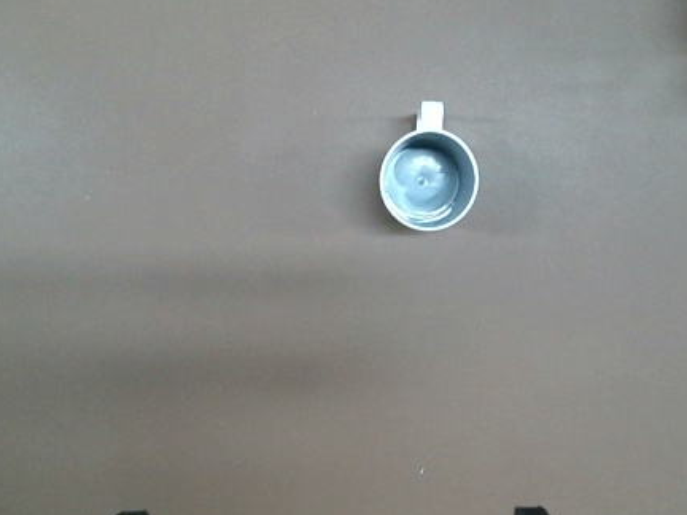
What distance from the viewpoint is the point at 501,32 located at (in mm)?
585

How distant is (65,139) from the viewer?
2.054ft

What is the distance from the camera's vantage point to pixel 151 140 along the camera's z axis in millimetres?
620

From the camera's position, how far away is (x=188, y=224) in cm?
62.6

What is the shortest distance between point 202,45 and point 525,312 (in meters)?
0.409

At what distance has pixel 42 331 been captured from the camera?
0.649m

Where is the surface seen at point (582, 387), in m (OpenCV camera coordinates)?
(0.246, 0.133, 0.613)

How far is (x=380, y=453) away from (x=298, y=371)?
0.124m

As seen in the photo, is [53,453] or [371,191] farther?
[53,453]

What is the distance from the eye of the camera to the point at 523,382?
61.7 cm

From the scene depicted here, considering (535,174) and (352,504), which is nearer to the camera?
(535,174)

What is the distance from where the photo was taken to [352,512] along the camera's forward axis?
645mm

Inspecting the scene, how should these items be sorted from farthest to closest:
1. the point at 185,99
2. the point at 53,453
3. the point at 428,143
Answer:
the point at 53,453, the point at 185,99, the point at 428,143

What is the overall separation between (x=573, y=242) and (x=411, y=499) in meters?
0.318

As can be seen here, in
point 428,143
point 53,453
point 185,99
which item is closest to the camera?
point 428,143

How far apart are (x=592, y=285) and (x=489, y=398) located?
0.508 ft

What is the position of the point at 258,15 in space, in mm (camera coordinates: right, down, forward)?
(-80, -229, 600)

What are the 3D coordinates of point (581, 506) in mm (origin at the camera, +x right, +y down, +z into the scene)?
(253, 265, 626)

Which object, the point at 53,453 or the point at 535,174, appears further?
the point at 53,453

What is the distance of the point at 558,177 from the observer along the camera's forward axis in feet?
1.951

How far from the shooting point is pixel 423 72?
59.5 cm

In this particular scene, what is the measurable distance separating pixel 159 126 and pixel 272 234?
0.151 metres

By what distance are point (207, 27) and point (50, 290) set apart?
307 millimetres
